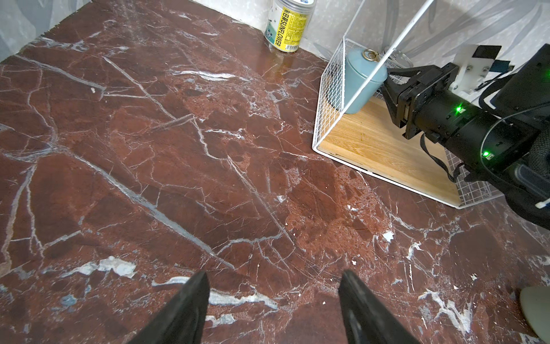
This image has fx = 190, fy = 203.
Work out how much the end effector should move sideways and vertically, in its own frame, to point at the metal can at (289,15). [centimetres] right: 2.9 centimetres; up: 17.0 centimetres
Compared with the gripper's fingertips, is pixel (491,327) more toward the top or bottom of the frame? bottom
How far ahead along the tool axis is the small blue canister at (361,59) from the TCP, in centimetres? approx. 28.0 centimetres
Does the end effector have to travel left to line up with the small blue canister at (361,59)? no
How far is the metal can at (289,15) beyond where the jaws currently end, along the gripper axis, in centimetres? approx. 38.7 centimetres
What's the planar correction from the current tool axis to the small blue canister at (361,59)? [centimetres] right: 13.8 centimetres; up: 9.8 centimetres
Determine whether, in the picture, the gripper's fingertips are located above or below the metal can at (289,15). below
